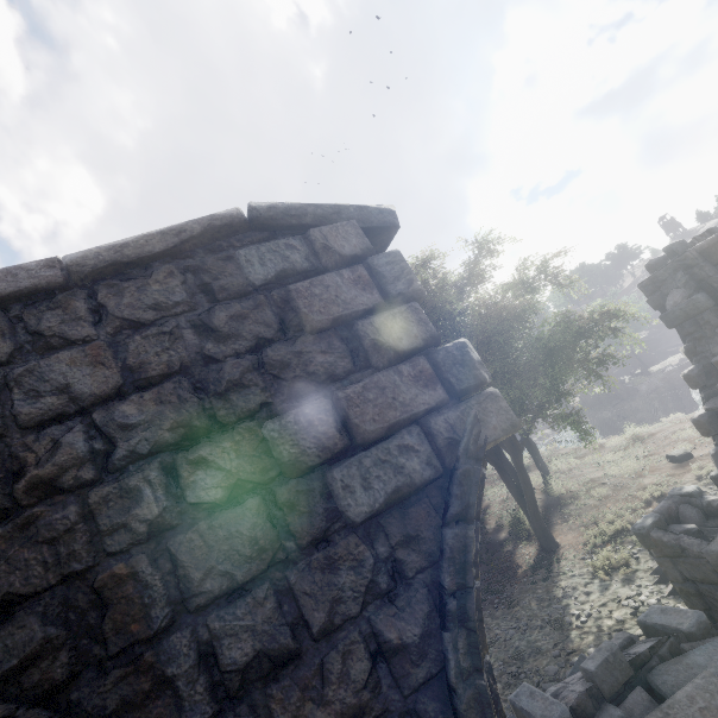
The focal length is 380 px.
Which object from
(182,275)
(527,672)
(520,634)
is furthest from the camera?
(520,634)

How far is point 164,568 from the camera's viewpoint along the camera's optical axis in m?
1.90

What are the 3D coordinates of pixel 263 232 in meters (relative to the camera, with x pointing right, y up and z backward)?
(-0.73, 0.97, -2.92)

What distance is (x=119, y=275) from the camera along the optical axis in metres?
2.54

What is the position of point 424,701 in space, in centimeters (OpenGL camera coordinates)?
(33, -170, -187)

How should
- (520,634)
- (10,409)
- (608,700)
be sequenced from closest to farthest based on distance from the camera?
(10,409) < (608,700) < (520,634)

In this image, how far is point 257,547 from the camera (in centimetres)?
201

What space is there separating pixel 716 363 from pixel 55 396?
10203 millimetres

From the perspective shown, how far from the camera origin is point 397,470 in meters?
2.28

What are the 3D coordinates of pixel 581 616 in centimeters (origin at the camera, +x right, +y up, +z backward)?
(498, -576, -846)

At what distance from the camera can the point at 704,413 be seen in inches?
292

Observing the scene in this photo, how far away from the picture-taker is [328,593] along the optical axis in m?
1.99

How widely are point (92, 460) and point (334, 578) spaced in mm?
1448

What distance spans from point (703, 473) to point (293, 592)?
48.4 ft

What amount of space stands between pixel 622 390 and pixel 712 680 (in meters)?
51.8

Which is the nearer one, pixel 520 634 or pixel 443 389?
pixel 443 389

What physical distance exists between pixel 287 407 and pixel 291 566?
2.90ft

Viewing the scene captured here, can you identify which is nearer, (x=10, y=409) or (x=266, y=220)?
(x=10, y=409)

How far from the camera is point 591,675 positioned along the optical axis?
465cm

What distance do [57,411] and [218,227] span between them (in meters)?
1.58

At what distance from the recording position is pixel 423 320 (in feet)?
9.21

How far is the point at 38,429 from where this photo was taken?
2056mm

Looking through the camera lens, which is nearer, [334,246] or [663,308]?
[334,246]
